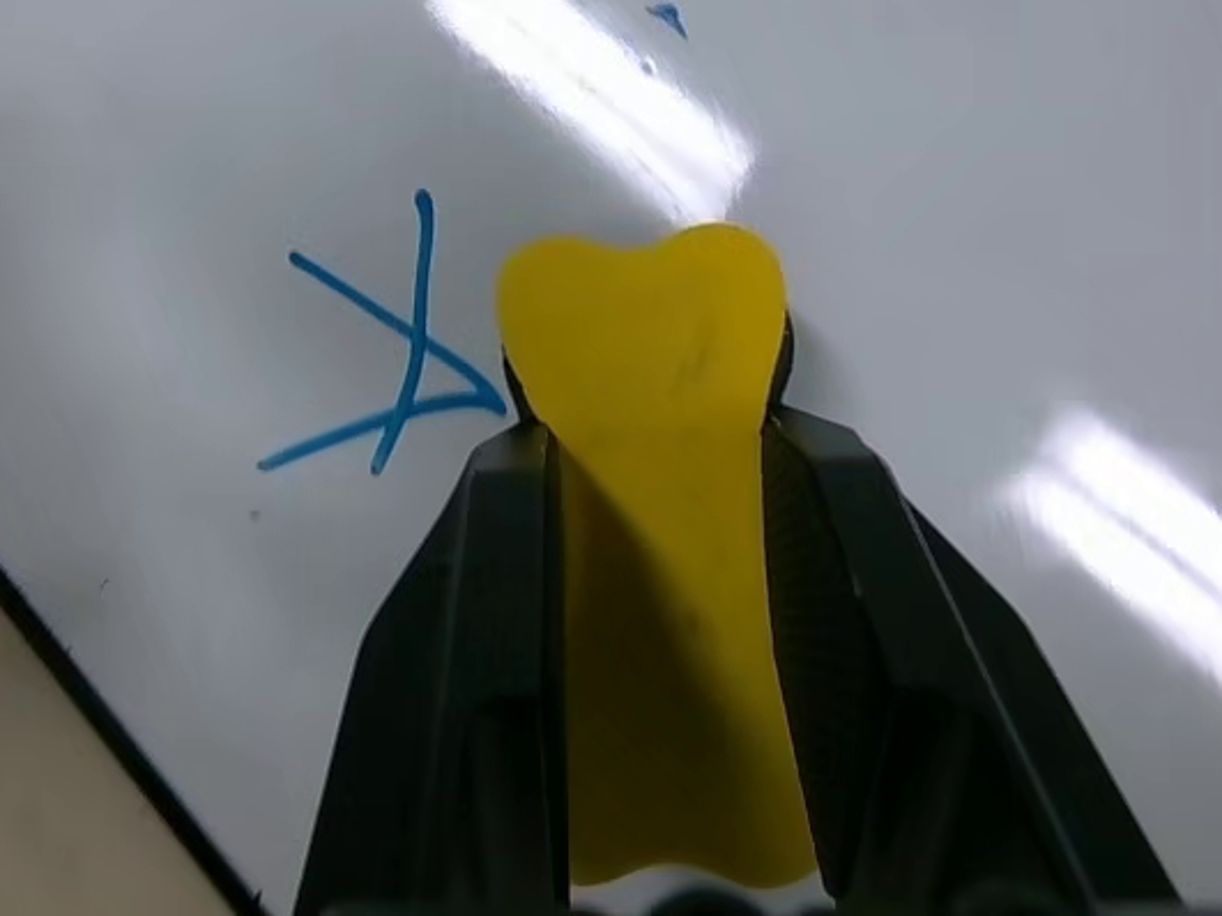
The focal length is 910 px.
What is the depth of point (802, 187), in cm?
12.2
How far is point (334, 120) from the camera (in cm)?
13.9
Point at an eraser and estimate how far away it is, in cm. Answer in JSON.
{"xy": [657, 505], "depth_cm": 9.2}
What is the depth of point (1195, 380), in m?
0.111
